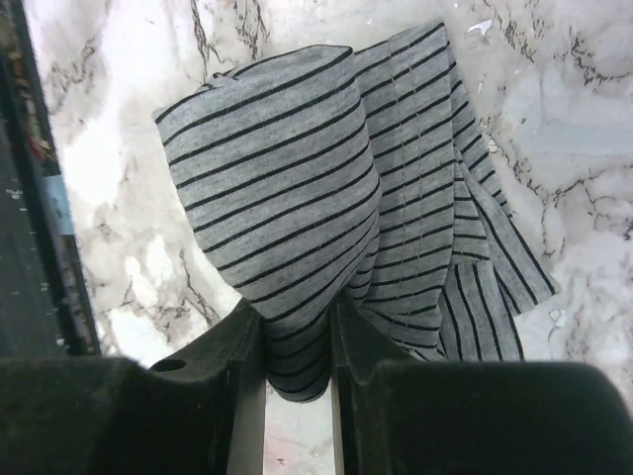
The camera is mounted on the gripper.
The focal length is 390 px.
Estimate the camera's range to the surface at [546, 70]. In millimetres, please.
Estimated at 114 millimetres.
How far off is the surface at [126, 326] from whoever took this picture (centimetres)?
About 20.4 centimetres.
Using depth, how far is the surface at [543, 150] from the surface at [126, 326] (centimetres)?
It's about 20.5 centimetres.
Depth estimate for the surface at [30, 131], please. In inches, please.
7.4 inches.
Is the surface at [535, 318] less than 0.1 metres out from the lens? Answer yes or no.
No.
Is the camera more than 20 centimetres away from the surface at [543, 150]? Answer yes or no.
No.
